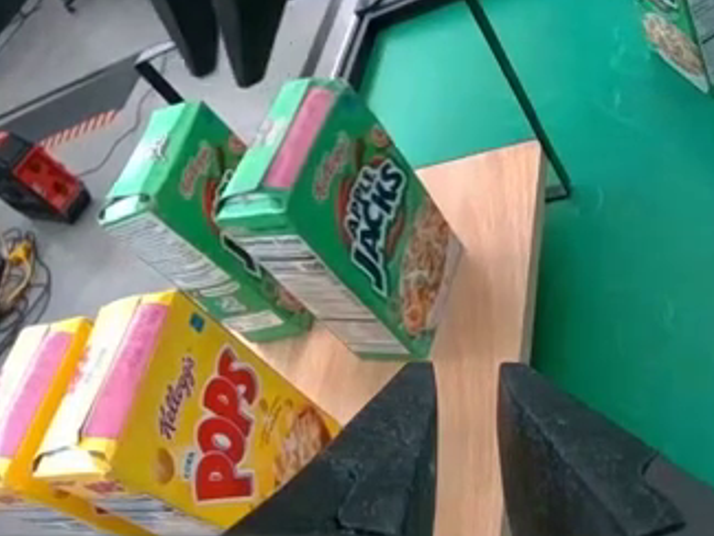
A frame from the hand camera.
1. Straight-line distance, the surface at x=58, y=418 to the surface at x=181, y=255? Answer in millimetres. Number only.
119
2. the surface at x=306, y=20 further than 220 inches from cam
no
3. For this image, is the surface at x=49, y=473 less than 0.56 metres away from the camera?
yes
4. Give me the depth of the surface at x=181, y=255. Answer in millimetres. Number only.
359
